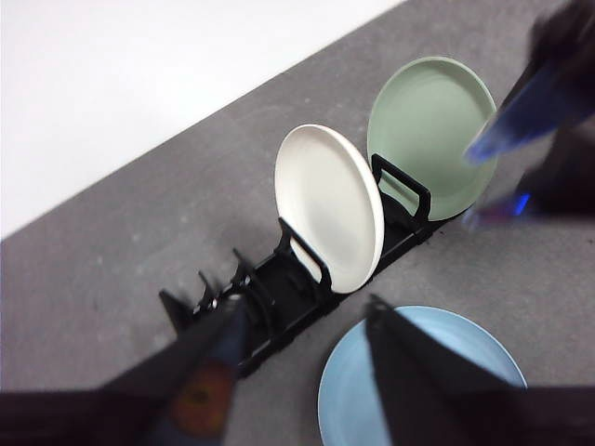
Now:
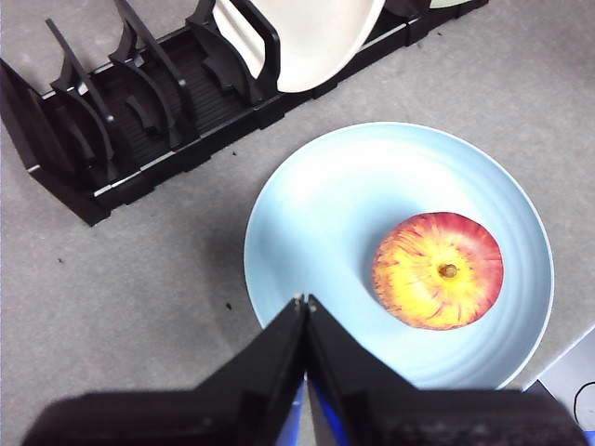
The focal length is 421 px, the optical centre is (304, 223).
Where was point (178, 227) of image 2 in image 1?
[275, 391]
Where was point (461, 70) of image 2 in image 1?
[460, 257]
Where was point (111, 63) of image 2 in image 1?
[231, 284]
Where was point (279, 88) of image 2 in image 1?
[332, 291]
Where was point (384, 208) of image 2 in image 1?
hidden
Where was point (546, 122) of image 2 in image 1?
[527, 290]
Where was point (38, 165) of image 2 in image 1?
hidden
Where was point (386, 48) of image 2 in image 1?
[404, 249]
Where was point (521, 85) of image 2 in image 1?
[505, 264]
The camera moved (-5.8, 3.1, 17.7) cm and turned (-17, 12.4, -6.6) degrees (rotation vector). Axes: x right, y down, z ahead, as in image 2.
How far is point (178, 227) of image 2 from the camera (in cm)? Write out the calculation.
Same point in image 1: (275, 391)
Lens distortion: small
Without the rotation = (275, 391) rotated by (17, -12.4, 6.6) degrees = (174, 252)
Shift in y = 252 − 227 = 25 px
Pixels from centre = 252 − 223 = 29 px
Depth = (focal length × move down − pixels from centre × move ahead) / shift = (421 × 3.1 − 29 × 17.7) / 25 = (1305.1 − 513.3) / 25 = 791.8 / 25 = 31.7 cm
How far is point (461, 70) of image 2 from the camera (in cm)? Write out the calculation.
Same point in image 1: (460, 257)
Lens distortion: small
Without the rotation = (460, 257) rotated by (17, -12.4, 6.6) degrees = (366, 144)
Shift in x = 366 − 461 = -95 px
Pixels from centre = 366 − 304 = 62 px
Depth = (focal length × move right − pixels from centre × move ahead) / shift = (421 × (-5.8) − 62 × 17.7) / (-95) = (-2441.8 − 1097.4) / (-95) = -3539.2 / (-95) = 37.3 cm
